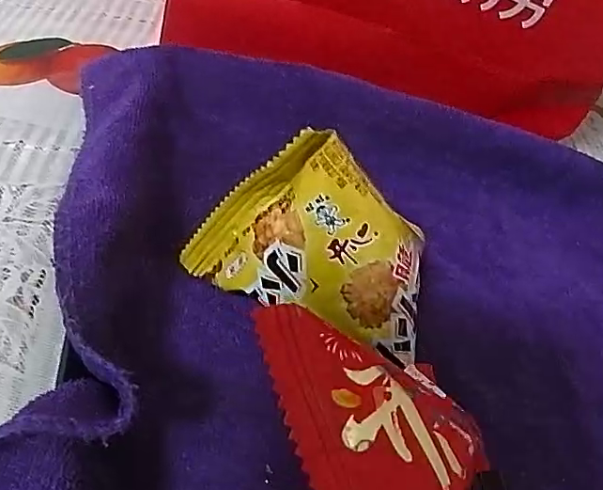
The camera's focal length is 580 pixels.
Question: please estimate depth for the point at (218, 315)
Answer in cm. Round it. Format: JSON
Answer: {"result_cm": 18}

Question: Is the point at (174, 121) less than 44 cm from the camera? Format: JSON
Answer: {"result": true}

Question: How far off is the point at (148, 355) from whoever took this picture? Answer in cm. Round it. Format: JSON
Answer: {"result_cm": 16}

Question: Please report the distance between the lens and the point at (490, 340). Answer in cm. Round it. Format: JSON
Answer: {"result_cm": 20}

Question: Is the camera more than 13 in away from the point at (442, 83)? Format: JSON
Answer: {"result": false}

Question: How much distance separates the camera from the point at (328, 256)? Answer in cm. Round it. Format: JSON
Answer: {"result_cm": 15}

